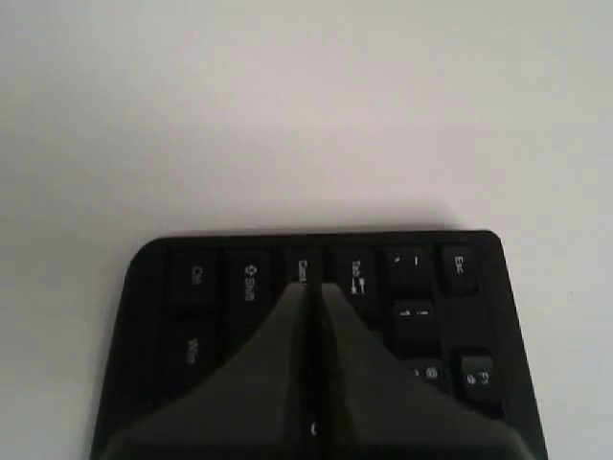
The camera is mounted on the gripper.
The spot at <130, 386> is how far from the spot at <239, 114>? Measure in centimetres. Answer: Around 12.0 centimetres, point to point.
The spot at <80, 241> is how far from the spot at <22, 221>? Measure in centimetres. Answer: Around 2.4 centimetres, point to point.
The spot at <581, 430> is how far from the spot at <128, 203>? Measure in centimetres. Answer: Around 19.3 centimetres, point to point.
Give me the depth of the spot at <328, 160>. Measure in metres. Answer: Estimated at 0.209 metres.
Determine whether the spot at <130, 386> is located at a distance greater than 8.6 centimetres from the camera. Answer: yes
